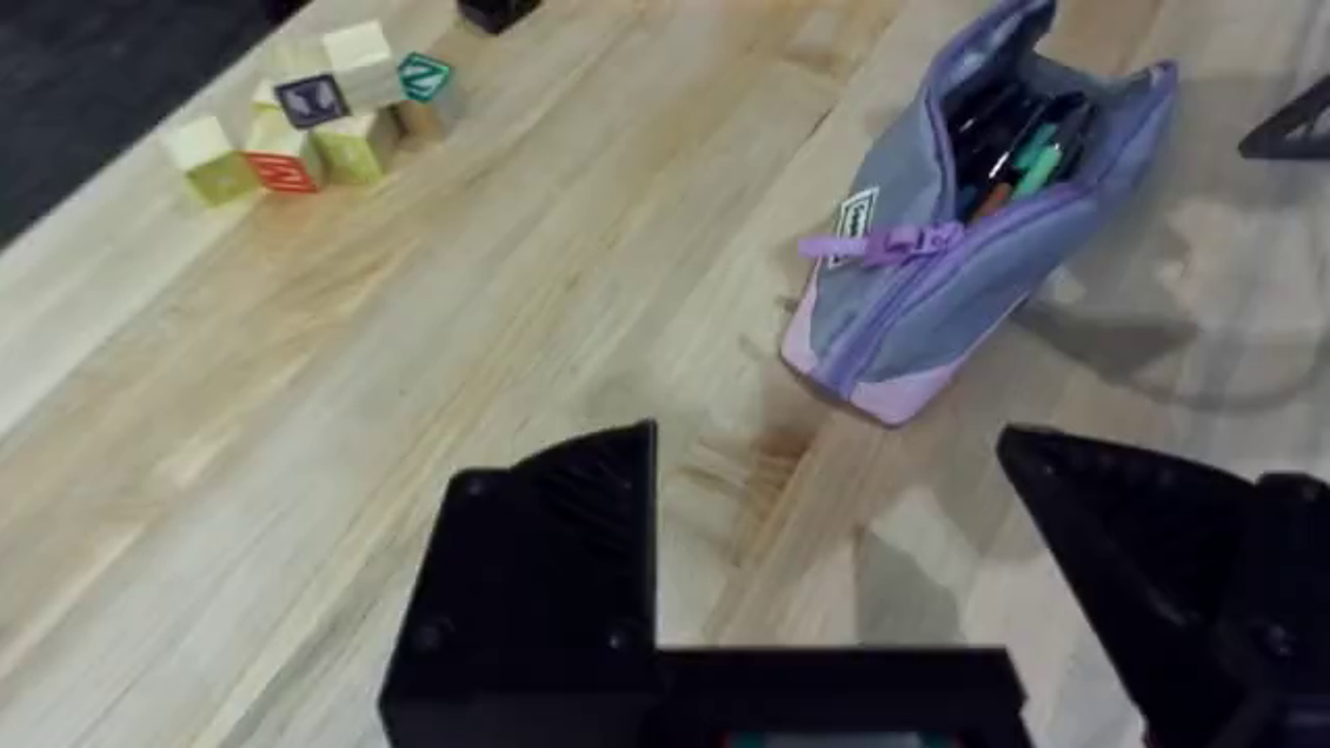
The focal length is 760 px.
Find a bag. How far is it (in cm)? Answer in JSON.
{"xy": [913, 291], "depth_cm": 30.5}
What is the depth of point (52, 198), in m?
1.39
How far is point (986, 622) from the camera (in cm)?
32.4
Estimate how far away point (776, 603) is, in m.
0.33
